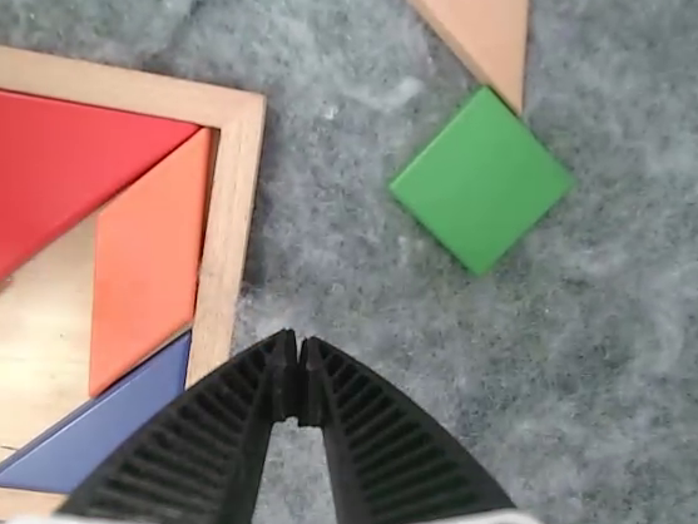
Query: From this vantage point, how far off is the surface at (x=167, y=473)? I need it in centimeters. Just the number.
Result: 8.6
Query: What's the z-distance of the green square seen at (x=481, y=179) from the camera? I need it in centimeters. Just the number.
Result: 15.1
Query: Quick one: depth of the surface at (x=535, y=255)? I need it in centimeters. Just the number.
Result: 16.3
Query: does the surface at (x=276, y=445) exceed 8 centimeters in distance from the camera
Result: Yes
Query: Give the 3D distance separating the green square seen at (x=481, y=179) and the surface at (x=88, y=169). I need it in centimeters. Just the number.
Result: 10.0
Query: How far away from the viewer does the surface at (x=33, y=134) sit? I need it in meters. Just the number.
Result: 0.134
